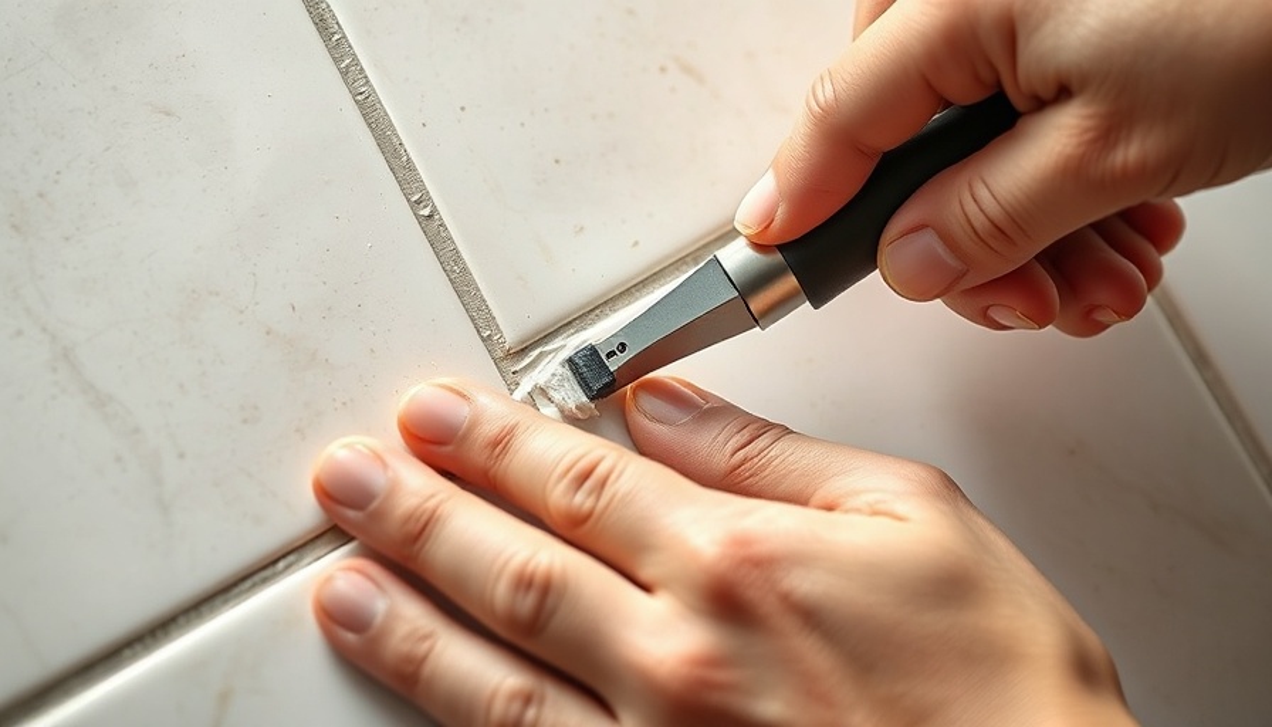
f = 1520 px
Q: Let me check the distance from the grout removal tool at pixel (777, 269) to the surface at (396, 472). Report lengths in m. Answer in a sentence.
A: A string stretched from the grout removal tool at pixel (777, 269) to the surface at (396, 472) would measure 0.115m.
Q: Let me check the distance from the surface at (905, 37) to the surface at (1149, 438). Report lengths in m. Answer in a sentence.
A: A string stretched from the surface at (905, 37) to the surface at (1149, 438) would measure 0.161m.
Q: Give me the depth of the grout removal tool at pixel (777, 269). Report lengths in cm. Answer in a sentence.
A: The estimated depth of the grout removal tool at pixel (777, 269) from the camera is 40.2cm.
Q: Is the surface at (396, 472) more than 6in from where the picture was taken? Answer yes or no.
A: Yes
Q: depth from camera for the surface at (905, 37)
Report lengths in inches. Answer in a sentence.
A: Seen from the camera, the surface at (905, 37) lies at a depth of 15.2in.
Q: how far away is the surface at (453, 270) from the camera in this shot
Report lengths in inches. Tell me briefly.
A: From the lens, the surface at (453, 270) is about 16.9in away.
